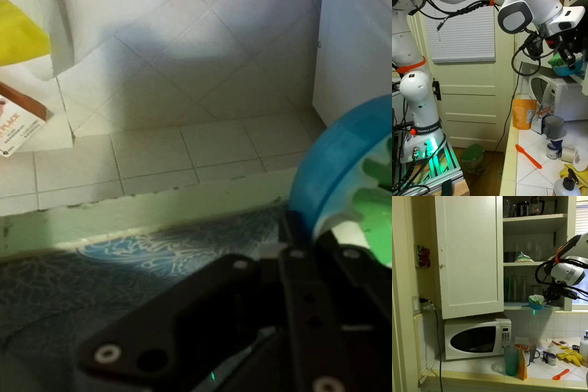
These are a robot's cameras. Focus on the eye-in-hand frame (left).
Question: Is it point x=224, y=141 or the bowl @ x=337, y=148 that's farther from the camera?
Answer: Point x=224, y=141

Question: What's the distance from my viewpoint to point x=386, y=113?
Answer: 0.134 m

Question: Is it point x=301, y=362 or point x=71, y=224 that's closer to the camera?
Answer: Point x=301, y=362

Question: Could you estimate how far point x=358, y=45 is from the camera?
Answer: 0.461 m

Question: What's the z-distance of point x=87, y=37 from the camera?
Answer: 0.488 m

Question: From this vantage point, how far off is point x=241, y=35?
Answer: 0.544 m

